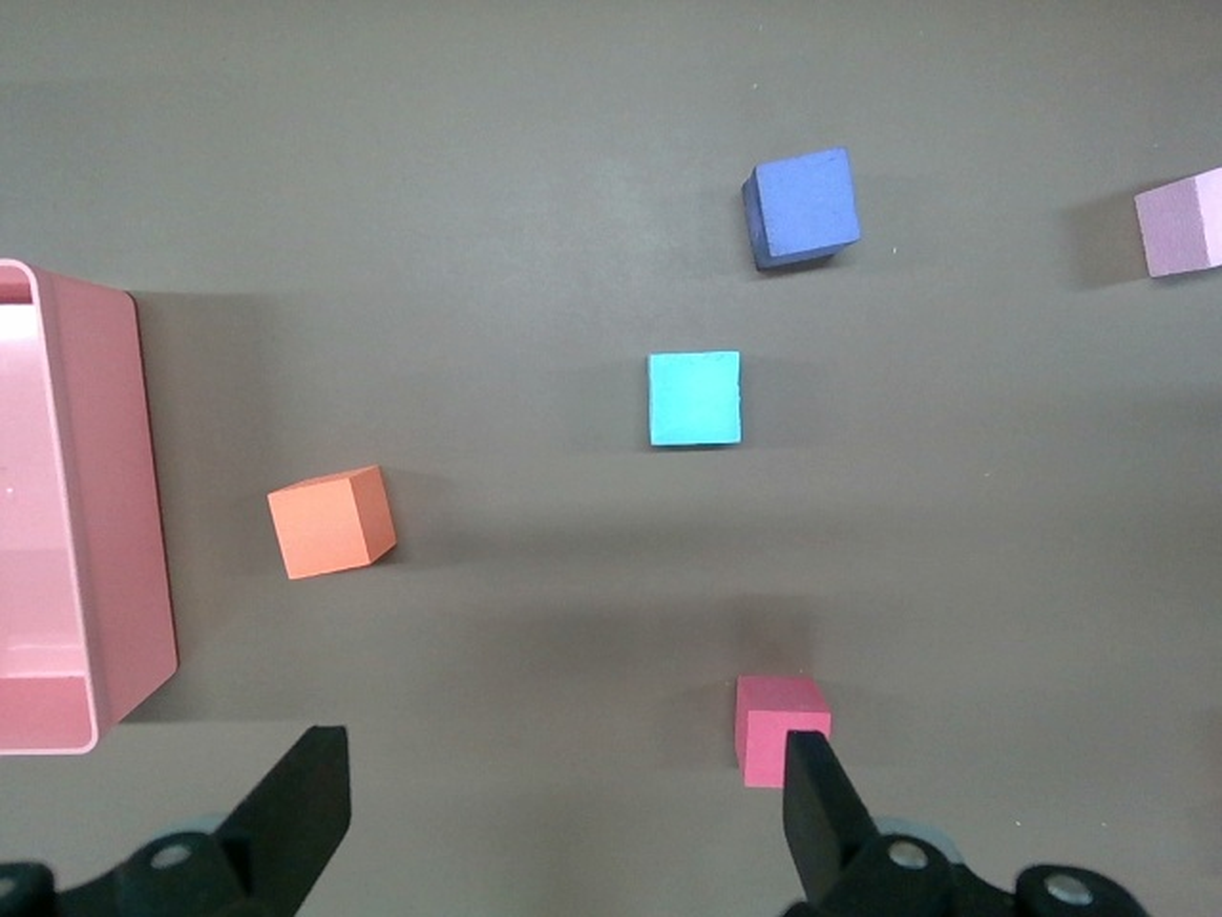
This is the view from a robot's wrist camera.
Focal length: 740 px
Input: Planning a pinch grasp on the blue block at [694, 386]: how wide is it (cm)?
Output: 5.9 cm
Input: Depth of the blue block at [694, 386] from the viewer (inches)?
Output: 19.3 in
